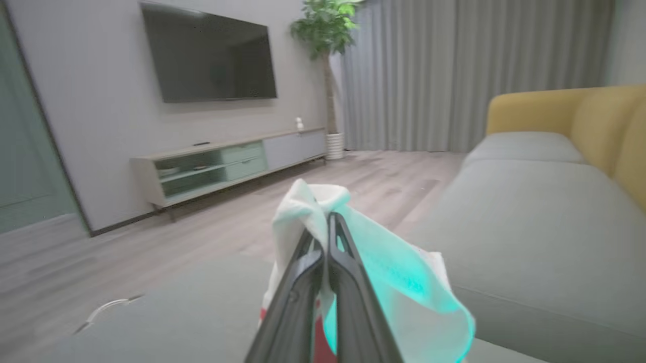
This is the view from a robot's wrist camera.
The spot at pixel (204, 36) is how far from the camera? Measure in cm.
around 212.3 cm
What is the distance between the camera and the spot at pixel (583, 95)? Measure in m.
around 1.792 m
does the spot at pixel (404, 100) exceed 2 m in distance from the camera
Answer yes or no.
yes
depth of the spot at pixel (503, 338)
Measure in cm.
around 43.0 cm
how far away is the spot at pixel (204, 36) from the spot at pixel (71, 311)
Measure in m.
around 2.213 m
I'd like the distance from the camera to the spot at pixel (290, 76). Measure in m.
around 3.062 m
